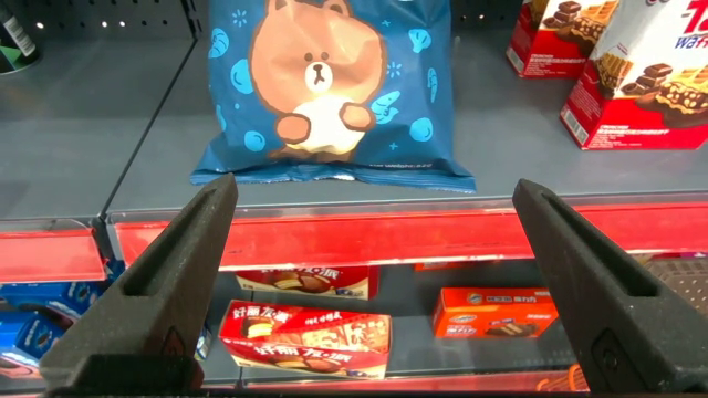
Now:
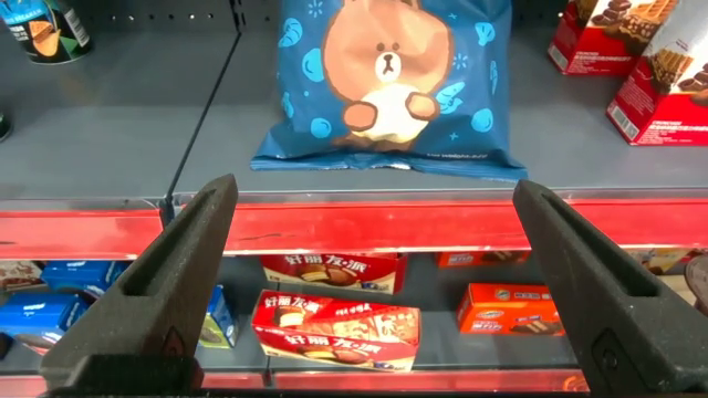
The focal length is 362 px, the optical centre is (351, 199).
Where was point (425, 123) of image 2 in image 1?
[361, 134]
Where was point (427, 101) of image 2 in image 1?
[362, 111]
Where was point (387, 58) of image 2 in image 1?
[317, 68]
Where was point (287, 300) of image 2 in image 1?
[256, 310]
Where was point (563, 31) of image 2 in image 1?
[519, 34]
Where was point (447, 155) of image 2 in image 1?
[390, 165]
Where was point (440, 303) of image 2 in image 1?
[417, 307]
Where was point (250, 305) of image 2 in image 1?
[219, 316]
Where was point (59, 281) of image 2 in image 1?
[19, 298]
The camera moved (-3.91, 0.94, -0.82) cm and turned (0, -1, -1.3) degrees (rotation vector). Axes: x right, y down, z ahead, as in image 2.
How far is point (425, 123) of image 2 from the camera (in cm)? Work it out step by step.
Same point in image 1: (361, 134)
Lens distortion: small
With the camera's turn undone = (361, 134) rotated by (0, 1, 1.3) degrees = (369, 134)
Disparity in x = 369 - 425 = -56 px
Pixels from centre = 369 - 351 = 18 px
Depth = (focal length · move right - pixels from centre · move ahead) / disparity = (362 · (-3.91) - 18 · (-0.82)) / (-56) = (-1415.42 - (-14.76)) / (-56) = -1400.66 / (-56) = 25.0 cm
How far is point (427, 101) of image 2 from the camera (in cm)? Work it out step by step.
Same point in image 1: (362, 111)
Lens distortion: small
With the camera's turn undone = (362, 111) rotated by (0, 1, 1.3) degrees = (370, 111)
Disparity in x = 370 - 427 = -57 px
Pixels from centre = 370 - 351 = 19 px
Depth = (focal length · move right - pixels from centre · move ahead) / disparity = (362 · (-3.91) - 19 · (-0.82)) / (-57) = (-1415.42 - (-15.58)) / (-57) = -1399.84 / (-57) = 24.6 cm
